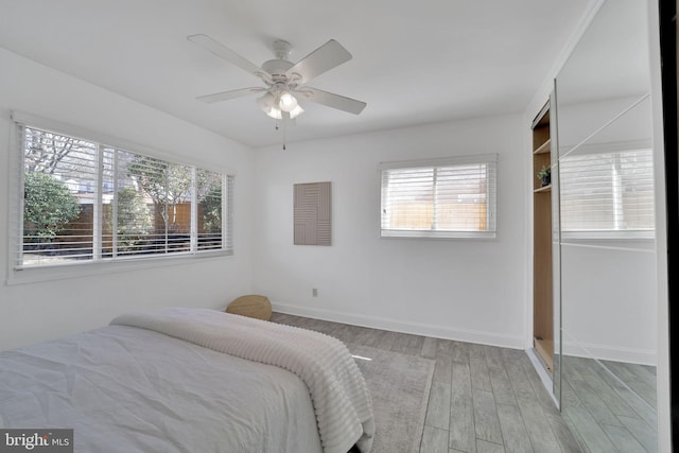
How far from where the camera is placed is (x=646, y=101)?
3.27ft

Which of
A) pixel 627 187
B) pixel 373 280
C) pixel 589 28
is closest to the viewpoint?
pixel 627 187

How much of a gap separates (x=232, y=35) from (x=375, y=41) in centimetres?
93

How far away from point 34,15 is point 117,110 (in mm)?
1049

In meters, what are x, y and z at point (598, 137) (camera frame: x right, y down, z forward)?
(1.27, -0.44, 1.36)

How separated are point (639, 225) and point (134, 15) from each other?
2.73 meters

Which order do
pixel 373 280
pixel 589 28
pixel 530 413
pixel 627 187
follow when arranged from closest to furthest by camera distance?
pixel 627 187
pixel 589 28
pixel 530 413
pixel 373 280

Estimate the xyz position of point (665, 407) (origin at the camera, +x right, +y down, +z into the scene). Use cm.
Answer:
(107, 59, 90)

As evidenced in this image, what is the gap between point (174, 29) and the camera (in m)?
1.75

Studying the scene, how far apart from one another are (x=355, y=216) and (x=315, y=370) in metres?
2.58

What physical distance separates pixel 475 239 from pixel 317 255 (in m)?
2.02

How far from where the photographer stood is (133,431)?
2.83ft

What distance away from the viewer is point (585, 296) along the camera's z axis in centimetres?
149

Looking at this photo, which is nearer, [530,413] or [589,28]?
[589,28]

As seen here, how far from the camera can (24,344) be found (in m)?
2.05

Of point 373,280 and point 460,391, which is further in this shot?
point 373,280

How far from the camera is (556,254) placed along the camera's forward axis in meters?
1.90

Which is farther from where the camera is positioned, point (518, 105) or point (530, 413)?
point (518, 105)

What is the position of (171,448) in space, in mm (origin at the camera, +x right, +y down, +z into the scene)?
(-487, 642, 802)

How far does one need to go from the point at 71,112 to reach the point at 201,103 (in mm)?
1016

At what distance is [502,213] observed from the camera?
3.03 meters

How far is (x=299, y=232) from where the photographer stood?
4023mm

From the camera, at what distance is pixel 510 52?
1961 millimetres
